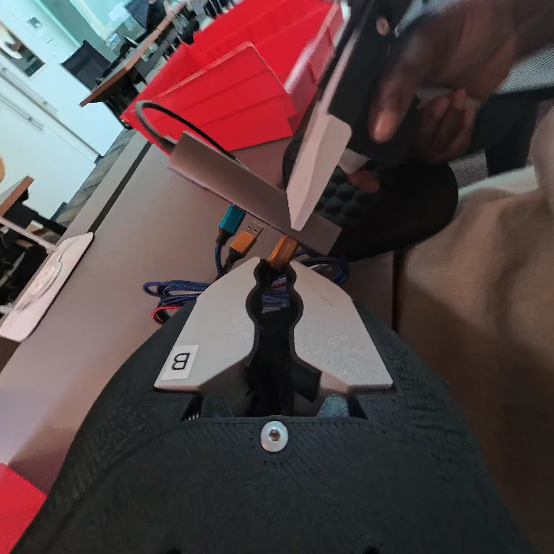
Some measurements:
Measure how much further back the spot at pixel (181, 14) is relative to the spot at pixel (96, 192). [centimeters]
160.0
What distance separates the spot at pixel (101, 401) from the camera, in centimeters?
6.2
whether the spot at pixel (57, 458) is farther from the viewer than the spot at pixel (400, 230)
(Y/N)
Y.
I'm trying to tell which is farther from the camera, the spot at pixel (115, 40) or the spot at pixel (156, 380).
spot at pixel (115, 40)
